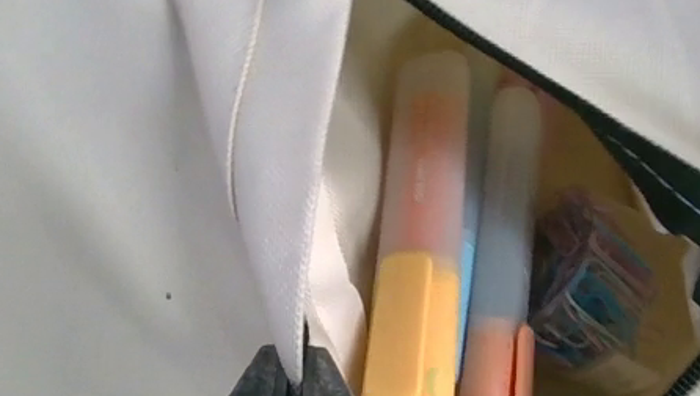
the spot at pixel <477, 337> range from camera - 188 mm
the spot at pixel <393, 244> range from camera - 187 mm
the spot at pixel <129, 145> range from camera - 239 mm
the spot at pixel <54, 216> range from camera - 246 mm
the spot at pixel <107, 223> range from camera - 243 mm
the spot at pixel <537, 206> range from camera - 211 mm
